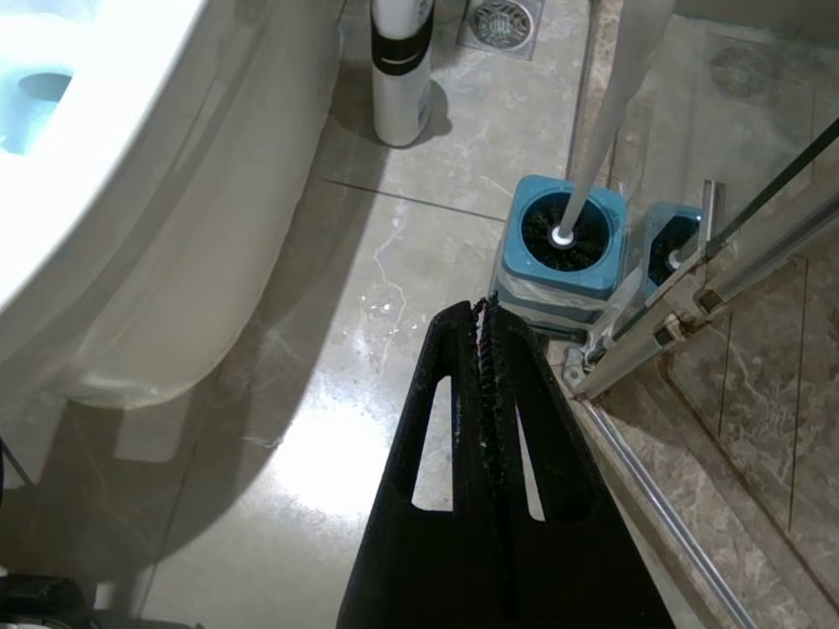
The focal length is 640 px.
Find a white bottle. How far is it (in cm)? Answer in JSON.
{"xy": [408, 42], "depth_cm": 61.0}
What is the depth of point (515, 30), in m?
0.828
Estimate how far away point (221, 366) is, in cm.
69.3
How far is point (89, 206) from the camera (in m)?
0.298
